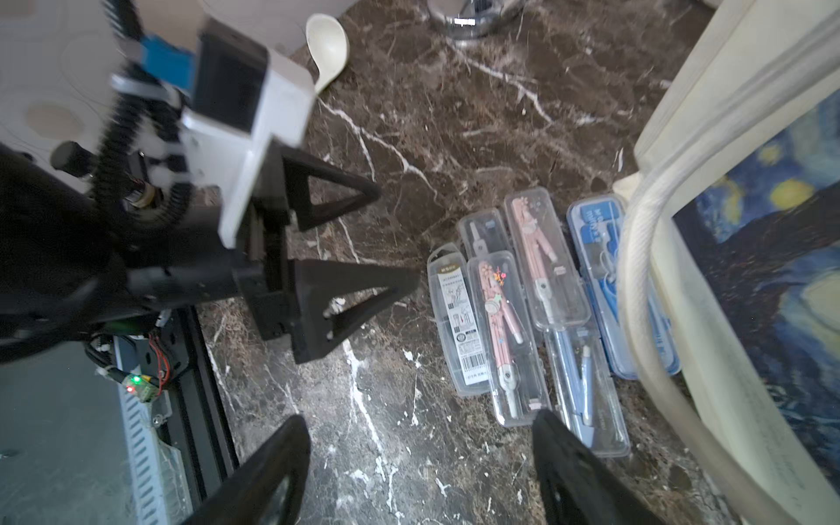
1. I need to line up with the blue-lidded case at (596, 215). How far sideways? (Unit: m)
From here, 0.17 m right.
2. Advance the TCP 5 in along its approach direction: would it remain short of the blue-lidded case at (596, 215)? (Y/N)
Y
